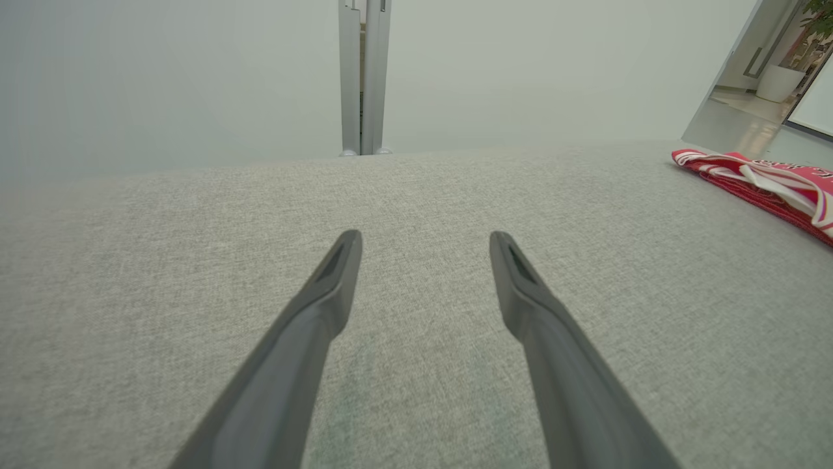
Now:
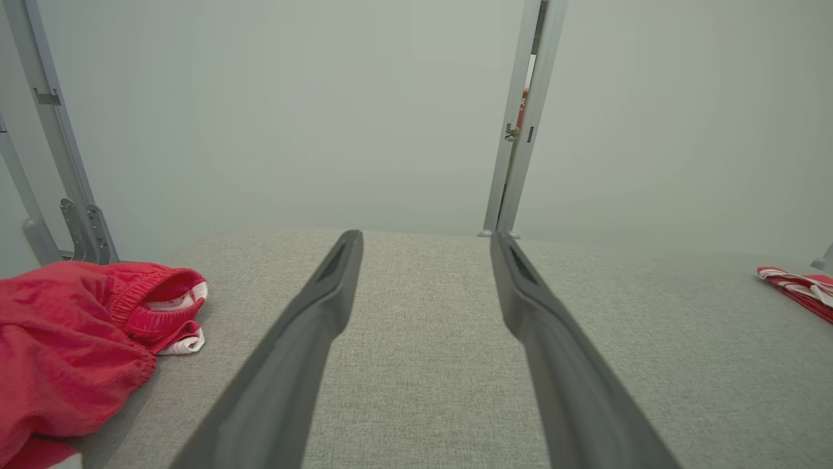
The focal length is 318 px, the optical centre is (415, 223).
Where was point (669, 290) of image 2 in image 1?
[594, 200]
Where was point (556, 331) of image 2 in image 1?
on the gripper
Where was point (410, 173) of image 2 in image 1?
[207, 74]
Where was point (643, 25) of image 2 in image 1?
out of view
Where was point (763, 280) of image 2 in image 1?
[680, 166]
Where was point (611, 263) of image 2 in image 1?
[510, 171]
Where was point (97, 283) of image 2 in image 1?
out of view
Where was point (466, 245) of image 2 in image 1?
[276, 177]
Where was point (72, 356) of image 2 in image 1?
out of view
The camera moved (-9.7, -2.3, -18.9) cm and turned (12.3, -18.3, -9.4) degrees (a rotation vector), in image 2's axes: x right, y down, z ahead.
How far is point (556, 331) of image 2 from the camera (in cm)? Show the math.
Same point in image 1: it moves with the camera, so can't triangulate
Estimated depth ≈ 7.0 cm
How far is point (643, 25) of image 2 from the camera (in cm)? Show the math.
Same point in image 1: out of view, so can't triangulate
Estimated depth ≈ 62.3 cm
